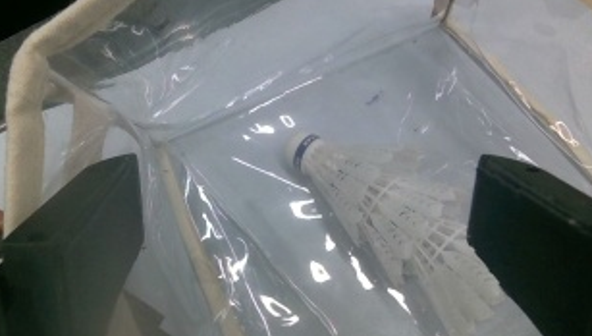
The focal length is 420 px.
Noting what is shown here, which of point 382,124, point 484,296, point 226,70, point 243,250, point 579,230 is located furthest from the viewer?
point 226,70

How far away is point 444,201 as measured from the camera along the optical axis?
0.825 feet

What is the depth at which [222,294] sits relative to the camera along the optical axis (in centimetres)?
24.2

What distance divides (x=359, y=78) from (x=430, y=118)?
0.193ft

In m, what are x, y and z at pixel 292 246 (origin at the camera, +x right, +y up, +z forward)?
(-0.003, -0.048, 0.261)

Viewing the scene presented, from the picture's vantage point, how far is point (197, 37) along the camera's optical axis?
341 millimetres

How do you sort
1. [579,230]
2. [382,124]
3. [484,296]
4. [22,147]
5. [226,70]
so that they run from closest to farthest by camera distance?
[579,230] → [22,147] → [484,296] → [382,124] → [226,70]

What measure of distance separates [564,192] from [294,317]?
0.186m

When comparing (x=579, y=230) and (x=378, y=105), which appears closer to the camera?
(x=579, y=230)

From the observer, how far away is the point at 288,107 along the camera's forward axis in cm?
30.4

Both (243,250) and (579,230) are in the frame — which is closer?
(579,230)

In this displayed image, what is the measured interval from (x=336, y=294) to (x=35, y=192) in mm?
186

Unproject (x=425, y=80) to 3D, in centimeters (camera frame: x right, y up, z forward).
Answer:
(9.3, 6.4, 30.8)

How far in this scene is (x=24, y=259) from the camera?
5.9 centimetres

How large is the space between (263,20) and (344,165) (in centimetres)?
16.3

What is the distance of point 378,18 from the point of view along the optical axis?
1.099ft

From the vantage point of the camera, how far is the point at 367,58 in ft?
1.045

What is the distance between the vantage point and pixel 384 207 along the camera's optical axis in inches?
9.68

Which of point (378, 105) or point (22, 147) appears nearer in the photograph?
point (22, 147)

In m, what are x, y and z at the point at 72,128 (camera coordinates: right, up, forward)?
(-0.071, 0.012, 0.128)

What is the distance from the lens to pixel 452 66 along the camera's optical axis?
31.1 centimetres

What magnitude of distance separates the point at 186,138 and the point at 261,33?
0.109 m

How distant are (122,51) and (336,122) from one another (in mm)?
193
